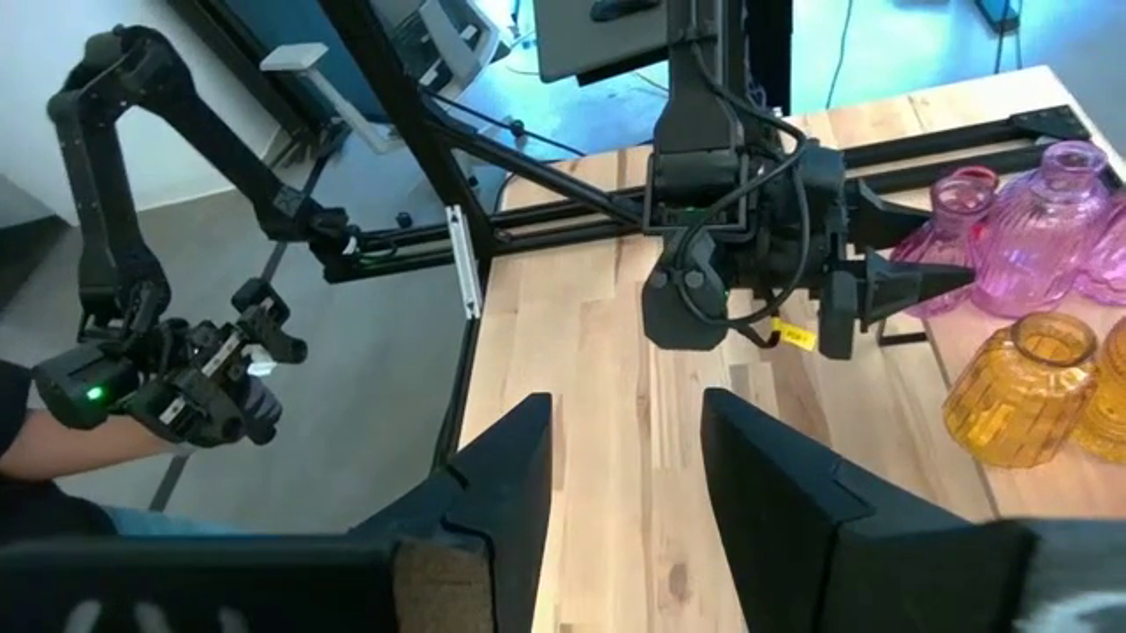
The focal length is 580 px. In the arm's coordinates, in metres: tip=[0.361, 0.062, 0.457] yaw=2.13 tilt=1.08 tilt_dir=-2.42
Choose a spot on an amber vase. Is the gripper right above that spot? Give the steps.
Amber vase: at (1023, 389)
Going straight down, the gripper lands: below the picture
Error right in the picture ≈ 0.176 m
Error up in the picture ≈ 0.116 m
Picture right, in the arm's axes = (cos(yaw), sin(yaw)) = (cos(2.13), sin(2.13)) = (-0.531, 0.848)
Picture up, in the arm's axes = (-sin(yaw), cos(yaw)) = (-0.848, -0.531)
Move = error right × picture right + error up × picture up = 0.176 × (-0.531, 0.848) + 0.116 × (-0.848, -0.531) = (-0.192, 0.088) m
Goal = tip + move = (0.361, 0.062) + (-0.192, 0.088) = (0.169, 0.150) m
Length of the move = √((-0.192)² + 0.088²) = 0.211 m
Lined up (within 0.02 m)? 0.211 ≥ 0.02, so no
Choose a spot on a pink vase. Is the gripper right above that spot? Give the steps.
Pink vase: at (1033, 243)
Going straight down, the gripper lands: below the picture
Error right in the picture ≈ 0.235 m
Error up in the picture ≈ 0.227 m
Picture right, in the arm's axes = (cos(yaw), sin(yaw)) = (cos(2.13), sin(2.13)) = (-0.531, 0.848)
Picture up, in the arm's axes = (-sin(yaw), cos(yaw)) = (-0.848, -0.531)
Move = error right × picture right + error up × picture up = 0.235 × (-0.531, 0.848) + 0.227 × (-0.848, -0.531) = (-0.317, 0.079) m
Goal = tip + move = (0.361, 0.062) + (-0.317, 0.079) = (0.044, 0.141) m
Length of the move = √((-0.317)² + 0.079²) = 0.327 m
Lined up (within 0.02 m)? 0.327 ≥ 0.02, so no
